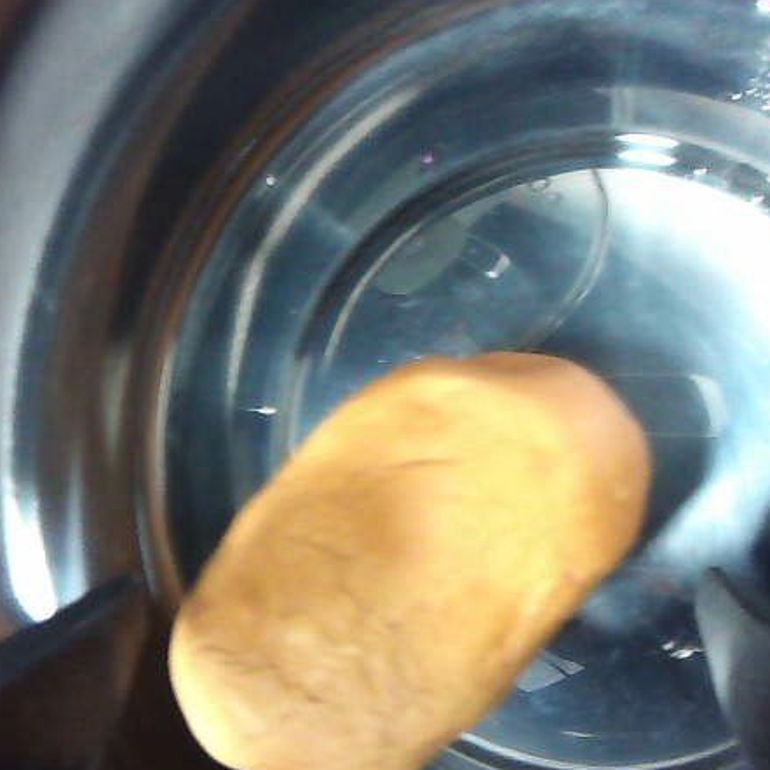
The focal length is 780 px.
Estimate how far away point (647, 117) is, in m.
0.14
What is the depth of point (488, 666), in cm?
10.7
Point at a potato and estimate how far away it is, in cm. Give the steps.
Location: (406, 570)
Edges: (226, 765), (584, 367)
Span in pixels = √((584 - 226)² + (765 - 367)²) = 535 px
Actual span ≈ 7.8 cm
Depth = focal length × actual span / span in pixels = 780 × 7.8 / 535 = 11.4 cm
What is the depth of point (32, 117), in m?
0.13
